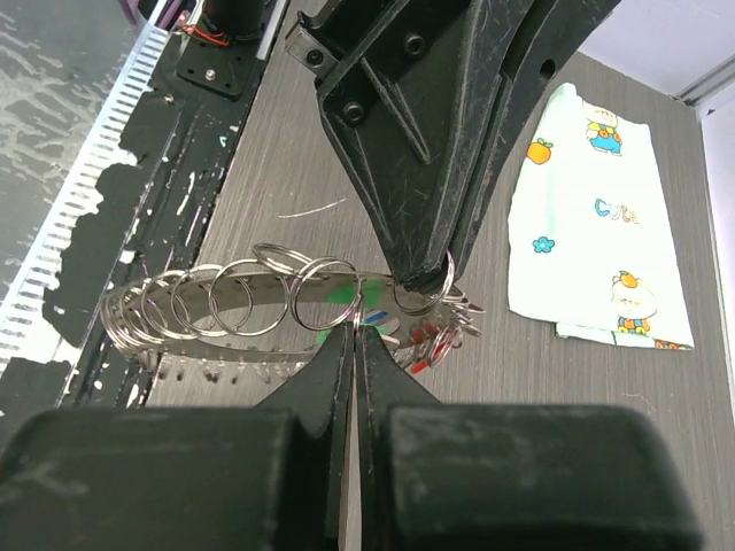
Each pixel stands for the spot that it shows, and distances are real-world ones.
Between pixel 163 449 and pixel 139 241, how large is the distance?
42.9cm

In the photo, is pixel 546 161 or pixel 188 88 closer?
pixel 188 88

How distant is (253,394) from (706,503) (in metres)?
0.552

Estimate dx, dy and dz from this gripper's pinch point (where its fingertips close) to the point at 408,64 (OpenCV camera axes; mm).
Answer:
(18, -91, 2)

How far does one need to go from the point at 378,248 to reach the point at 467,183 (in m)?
0.366

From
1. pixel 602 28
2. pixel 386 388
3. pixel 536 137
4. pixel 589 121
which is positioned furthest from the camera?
pixel 602 28

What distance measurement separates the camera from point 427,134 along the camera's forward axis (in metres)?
0.137

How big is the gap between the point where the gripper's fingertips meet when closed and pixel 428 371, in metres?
0.338

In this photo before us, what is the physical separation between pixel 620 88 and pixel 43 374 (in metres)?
0.872

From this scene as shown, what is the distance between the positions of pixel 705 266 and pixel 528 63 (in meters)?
0.705

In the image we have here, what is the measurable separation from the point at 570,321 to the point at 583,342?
0.114ft

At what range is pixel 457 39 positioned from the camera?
0.139 m

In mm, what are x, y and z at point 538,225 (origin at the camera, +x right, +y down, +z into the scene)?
(225, -70, 572)

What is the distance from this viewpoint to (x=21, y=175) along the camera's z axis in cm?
39.7

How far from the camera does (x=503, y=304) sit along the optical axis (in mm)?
527

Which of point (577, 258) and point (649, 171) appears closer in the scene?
point (577, 258)

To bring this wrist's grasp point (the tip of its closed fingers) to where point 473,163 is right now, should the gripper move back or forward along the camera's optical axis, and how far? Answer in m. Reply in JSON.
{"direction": "back", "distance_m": 0.021}

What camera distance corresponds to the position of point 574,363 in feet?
1.755

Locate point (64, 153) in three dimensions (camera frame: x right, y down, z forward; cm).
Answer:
(-27.5, -11.8, 41.5)

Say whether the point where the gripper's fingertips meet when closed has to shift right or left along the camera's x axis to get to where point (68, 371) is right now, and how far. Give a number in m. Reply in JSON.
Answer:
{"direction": "left", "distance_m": 0.237}

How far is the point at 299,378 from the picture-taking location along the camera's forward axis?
0.319 ft

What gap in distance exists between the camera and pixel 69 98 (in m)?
0.432

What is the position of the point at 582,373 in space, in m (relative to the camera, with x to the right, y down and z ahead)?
(0.264, 0.111, 0.534)

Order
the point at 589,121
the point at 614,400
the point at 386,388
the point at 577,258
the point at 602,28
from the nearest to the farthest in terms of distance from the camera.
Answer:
the point at 386,388 → the point at 614,400 → the point at 577,258 → the point at 589,121 → the point at 602,28

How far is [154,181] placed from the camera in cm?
43.5

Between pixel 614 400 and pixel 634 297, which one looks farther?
pixel 634 297

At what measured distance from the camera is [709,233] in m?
0.694
